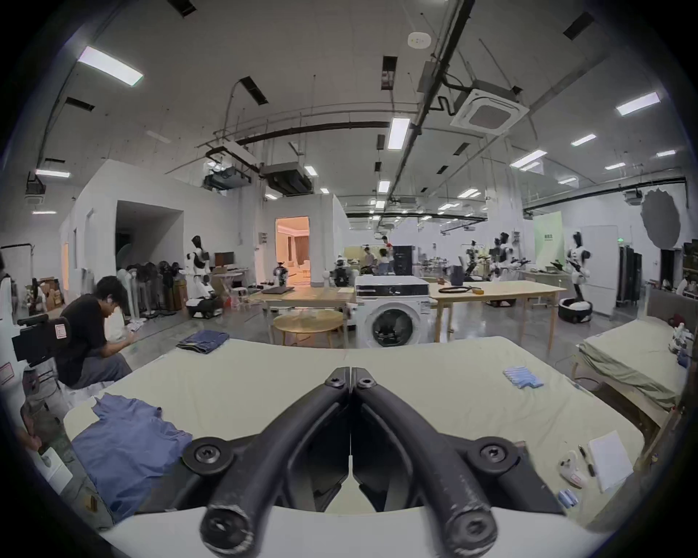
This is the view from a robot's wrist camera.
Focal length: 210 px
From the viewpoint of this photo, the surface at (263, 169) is 16.0 feet away.
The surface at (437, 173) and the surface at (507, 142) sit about 11.9 feet from each other.
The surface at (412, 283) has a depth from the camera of 5.2 feet.
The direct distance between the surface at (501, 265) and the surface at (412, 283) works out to 11.3 feet.
